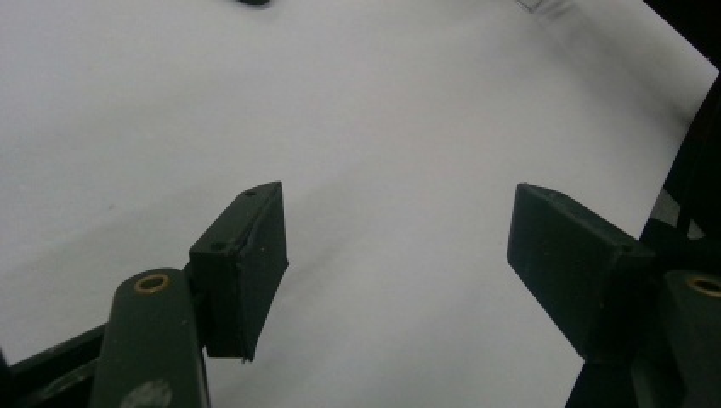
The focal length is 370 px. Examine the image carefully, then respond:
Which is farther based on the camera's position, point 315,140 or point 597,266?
point 315,140

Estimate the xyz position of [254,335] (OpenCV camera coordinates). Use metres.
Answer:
(-0.022, 0.028, 0.077)

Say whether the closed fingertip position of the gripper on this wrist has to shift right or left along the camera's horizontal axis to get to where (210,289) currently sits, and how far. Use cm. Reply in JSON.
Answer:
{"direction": "left", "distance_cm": 3.8}

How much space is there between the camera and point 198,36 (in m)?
0.184

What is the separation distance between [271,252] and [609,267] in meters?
0.072

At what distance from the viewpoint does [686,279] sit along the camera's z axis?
66 millimetres

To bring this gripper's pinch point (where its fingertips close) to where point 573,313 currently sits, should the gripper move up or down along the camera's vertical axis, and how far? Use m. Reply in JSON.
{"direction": "down", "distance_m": 0.022}

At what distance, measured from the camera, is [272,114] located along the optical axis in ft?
0.593

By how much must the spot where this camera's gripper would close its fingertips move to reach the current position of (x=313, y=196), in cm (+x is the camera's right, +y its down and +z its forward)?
(-3.1, -0.6, 5.8)

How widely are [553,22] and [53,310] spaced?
0.403 metres

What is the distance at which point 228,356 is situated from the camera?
0.240ft

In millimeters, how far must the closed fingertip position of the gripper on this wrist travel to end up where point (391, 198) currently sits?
74

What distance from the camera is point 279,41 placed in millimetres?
203

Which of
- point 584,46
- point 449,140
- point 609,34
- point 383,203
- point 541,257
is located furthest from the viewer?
point 609,34

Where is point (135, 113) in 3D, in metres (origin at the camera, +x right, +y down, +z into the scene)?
(-0.096, -0.039, 0.156)

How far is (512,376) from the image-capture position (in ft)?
0.542

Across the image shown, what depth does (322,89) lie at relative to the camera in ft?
0.654

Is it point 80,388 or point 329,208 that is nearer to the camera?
point 80,388

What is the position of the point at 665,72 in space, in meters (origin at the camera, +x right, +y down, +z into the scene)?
(0.312, -0.135, 0.375)

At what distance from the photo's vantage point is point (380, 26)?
241 mm

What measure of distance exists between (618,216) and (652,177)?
71 millimetres

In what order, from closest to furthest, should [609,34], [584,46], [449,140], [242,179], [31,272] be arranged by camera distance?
[31,272]
[242,179]
[449,140]
[584,46]
[609,34]

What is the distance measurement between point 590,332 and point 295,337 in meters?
0.100

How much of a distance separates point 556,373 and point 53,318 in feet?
0.671

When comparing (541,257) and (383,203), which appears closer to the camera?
(541,257)

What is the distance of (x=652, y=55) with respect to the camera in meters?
0.382

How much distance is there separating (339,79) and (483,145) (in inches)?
3.79
